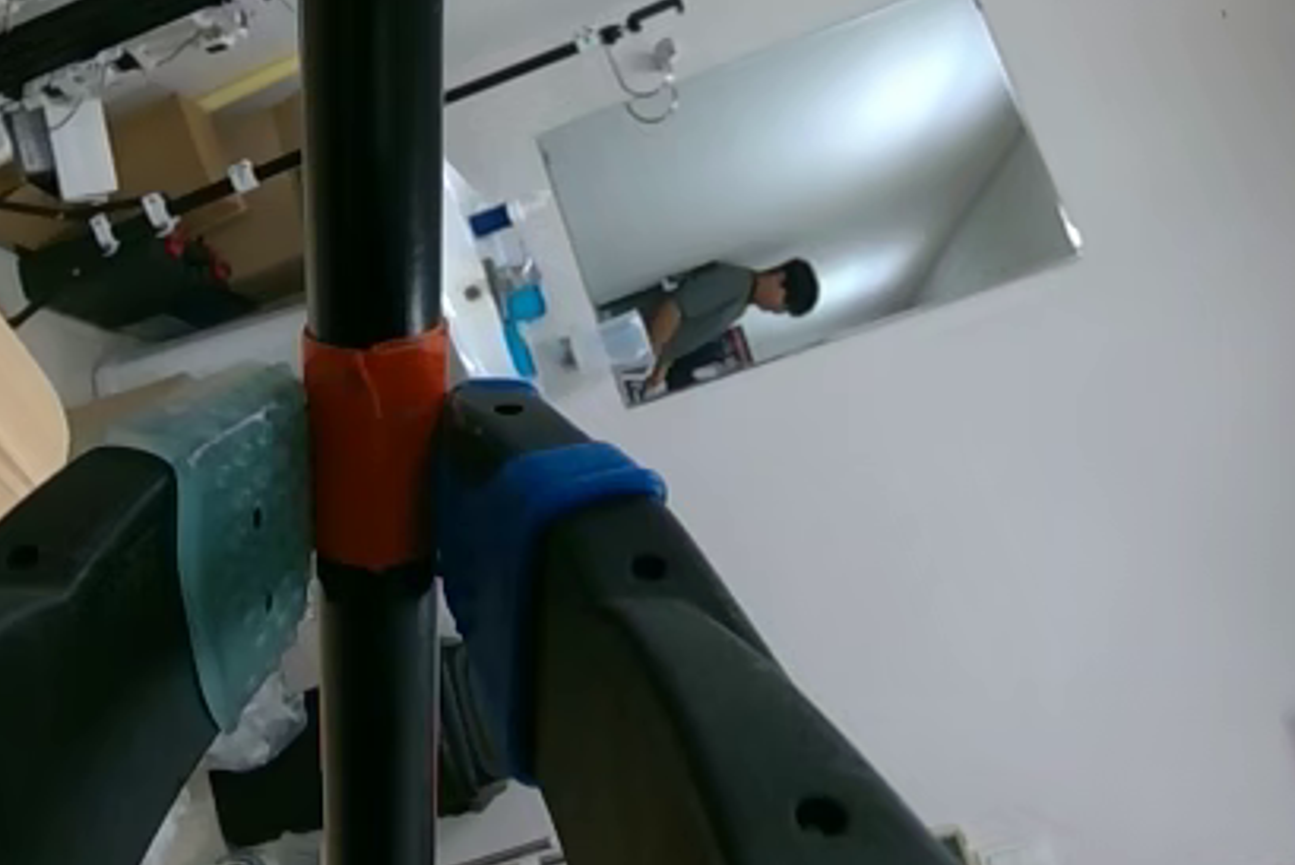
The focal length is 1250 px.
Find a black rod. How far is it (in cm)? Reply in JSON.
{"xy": [368, 106], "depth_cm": 10.6}
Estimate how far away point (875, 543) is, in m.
2.505
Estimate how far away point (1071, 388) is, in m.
2.461
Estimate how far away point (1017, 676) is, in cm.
243.5
